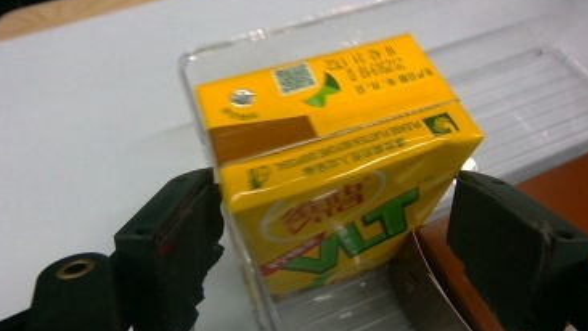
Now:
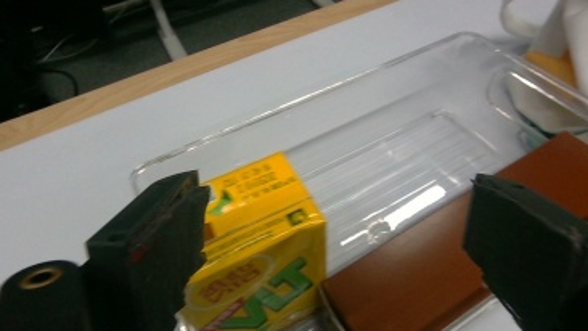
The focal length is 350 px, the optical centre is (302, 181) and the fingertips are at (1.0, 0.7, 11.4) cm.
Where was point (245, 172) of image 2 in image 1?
[357, 54]
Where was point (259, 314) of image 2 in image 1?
[331, 257]
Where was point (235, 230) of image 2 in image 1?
[346, 131]
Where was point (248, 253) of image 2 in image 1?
[366, 165]
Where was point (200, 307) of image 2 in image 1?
[274, 237]
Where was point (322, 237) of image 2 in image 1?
[463, 160]
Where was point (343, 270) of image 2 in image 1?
[443, 218]
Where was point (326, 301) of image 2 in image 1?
[422, 252]
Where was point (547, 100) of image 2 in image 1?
out of view
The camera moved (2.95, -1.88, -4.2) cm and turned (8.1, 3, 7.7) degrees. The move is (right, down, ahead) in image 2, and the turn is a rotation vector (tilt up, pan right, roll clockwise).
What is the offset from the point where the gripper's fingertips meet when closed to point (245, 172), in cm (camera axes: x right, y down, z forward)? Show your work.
In image 1: (357, 54)
Lens distortion: small
Corrected for the turn = (357, 54) rotated by (-8.1, -3, -7.7) degrees = (323, 103)
Parallax in x = 323 − 245 = 78 px
Pixels from centre = 323 − 302 = 21 px
Depth = (focal length × move right − pixels from centre × move ahead) ÷ parallax = (350 × 2.95 − 21 × (-4.2)) ÷ 78 = (1032.5 − (-88.2)) ÷ 78 = 1120.7 ÷ 78 = 14.4 cm
Right of the camera = (x − centre x) × depth ÷ focal length = (245 − 302) × 14.4 ÷ 350 = -2.3 cm
Down from the camera = (y − centre y) × depth ÷ focal length = (172 − 181) × 14.4 ÷ 350 = -0.4 cm
Offset = (right, down, depth) − fingertips = (-2.3, -0.4, 14.4) − (1.0, 0.7, 11.4) = (-3.3, -1.1, 3.0) cm
Between the fingers? no
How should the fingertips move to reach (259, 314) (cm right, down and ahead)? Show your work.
In image 1: (331, 257)
Lens distortion: small
Corrected for the turn = (331, 257) rotated by (-8.1, -3, -7.7) degrees = (327, 307)
Parallax in x = 327 − 259 = 68 px
Pixels from centre = 327 − 302 = 25 px
Depth = (focal length × move right − pixels from centre × move ahead) ÷ parallax = (350 × 2.95 − 25 × (-4.2)) ÷ 68 = (1032.5 − (-105)) ÷ 68 = 1137.5 ÷ 68 = 16.7 cm
Right of the camera = (x − centre x) × depth ÷ focal length = (259 − 302) × 16.7 ÷ 350 = -2.1 cm
Down from the camera = (y − centre y) × depth ÷ focal length = (314 − 181) × 16.7 ÷ 350 = 6.3 cm
Offset = (right, down, depth) − fingertips = (-2.1, 6.3, 16.7) − (1.0, 0.7, 11.4) = (-3.1, 5.6, 5.3) cm
Between the fingers? no
